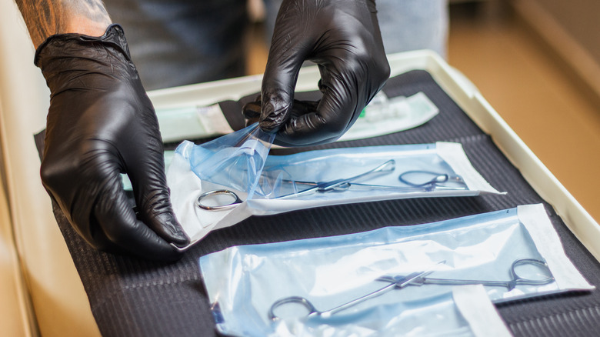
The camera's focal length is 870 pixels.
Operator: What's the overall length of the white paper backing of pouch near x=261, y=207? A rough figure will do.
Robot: 10 inches
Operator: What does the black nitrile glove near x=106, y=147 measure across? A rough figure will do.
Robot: 3 inches
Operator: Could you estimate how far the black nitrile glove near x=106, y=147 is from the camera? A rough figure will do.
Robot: 24 inches
